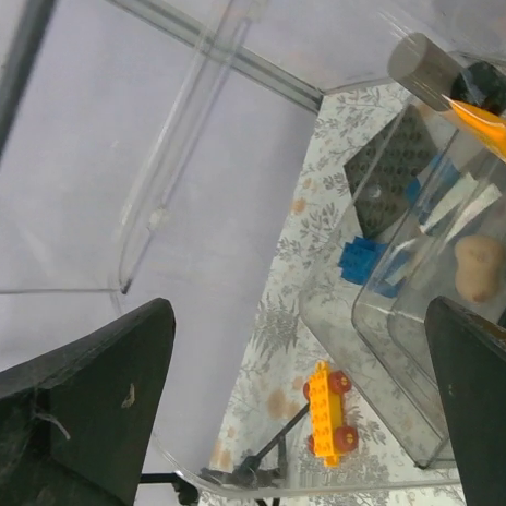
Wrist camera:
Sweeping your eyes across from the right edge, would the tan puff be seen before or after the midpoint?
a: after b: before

b

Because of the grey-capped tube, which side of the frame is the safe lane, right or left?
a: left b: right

a

